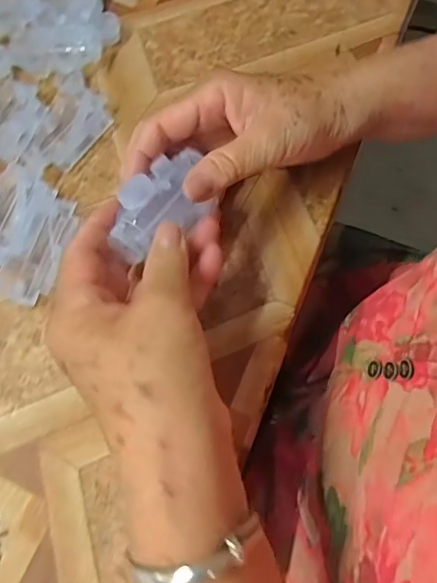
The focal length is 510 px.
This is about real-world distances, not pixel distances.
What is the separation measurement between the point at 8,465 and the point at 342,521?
183 millimetres

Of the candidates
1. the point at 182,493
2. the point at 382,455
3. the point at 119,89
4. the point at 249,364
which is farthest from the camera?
the point at 119,89

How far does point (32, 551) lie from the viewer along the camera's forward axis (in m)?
0.28

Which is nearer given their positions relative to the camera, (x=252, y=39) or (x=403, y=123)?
(x=403, y=123)

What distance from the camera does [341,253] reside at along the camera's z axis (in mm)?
485

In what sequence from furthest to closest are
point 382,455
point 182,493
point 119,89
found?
1. point 119,89
2. point 382,455
3. point 182,493

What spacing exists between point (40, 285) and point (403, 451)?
0.724 ft

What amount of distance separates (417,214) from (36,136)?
1041 millimetres

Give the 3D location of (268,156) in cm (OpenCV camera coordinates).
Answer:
(2.8, -7.5, 26.8)

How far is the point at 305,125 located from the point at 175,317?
0.13m

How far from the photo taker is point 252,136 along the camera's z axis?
0.870ft

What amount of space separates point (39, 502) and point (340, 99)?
277mm

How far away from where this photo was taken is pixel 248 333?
12.13 inches

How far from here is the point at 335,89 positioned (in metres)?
0.28

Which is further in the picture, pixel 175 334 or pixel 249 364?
pixel 249 364

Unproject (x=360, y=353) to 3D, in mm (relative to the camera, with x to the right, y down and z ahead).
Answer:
(93, 38, 333)

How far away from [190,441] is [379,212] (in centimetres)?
109.7

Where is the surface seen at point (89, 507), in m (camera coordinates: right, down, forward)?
(-0.068, 0.111, 0.284)

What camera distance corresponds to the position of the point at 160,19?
39.3 cm

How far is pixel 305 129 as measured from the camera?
269mm

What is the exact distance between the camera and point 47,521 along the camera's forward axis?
281mm

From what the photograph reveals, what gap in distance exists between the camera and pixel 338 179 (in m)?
0.34

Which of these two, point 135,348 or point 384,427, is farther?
point 384,427
